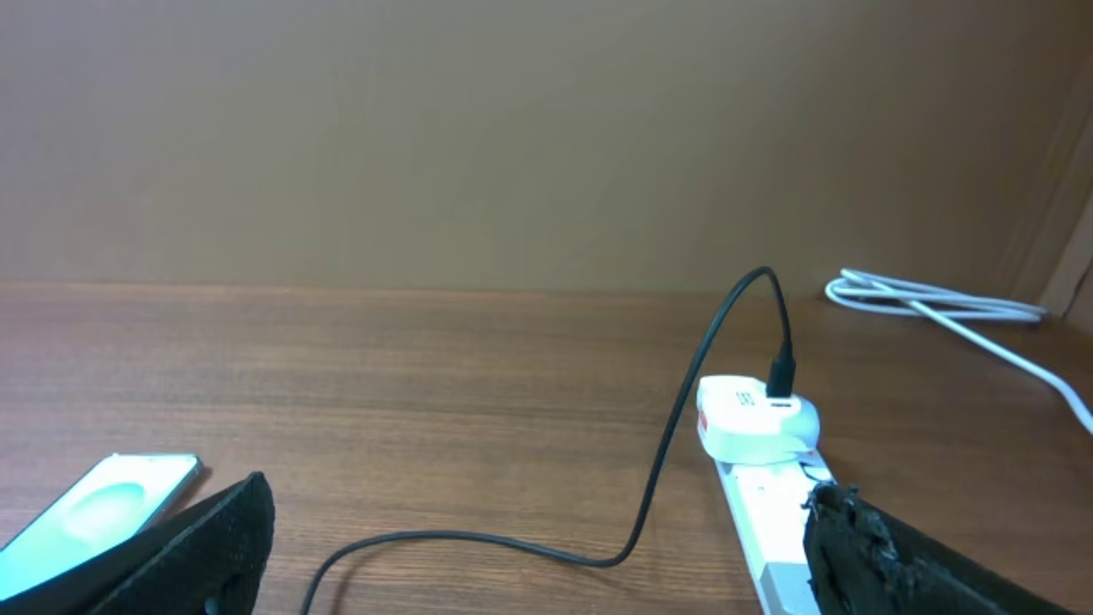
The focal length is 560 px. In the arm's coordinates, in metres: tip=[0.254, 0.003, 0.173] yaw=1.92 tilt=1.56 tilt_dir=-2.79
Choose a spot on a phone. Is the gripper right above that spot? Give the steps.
Phone: pixel (127, 489)
Where the gripper would land: below the image
Offset right in the image ≈ -0.258 m
Offset up in the image ≈ 0.186 m
Image right, in the arm's axes = (cos(yaw), sin(yaw)) = (cos(1.92), sin(1.92)) = (-0.342, 0.940)
Image up, in the arm's axes = (-sin(yaw), cos(yaw)) = (-0.940, -0.342)
Move = offset right × image right + offset up × image up = -0.258 × (-0.342, 0.940) + 0.186 × (-0.940, -0.342) = (-0.087, -0.306) m
New position = tip + move = (0.254, 0.003) + (-0.087, -0.306) = (0.167, -0.303) m
Length of the move = √((-0.087)² + (-0.306)²) = 0.318 m
Lined up (within 0.02 m)? 0.318 ≥ 0.02, so no
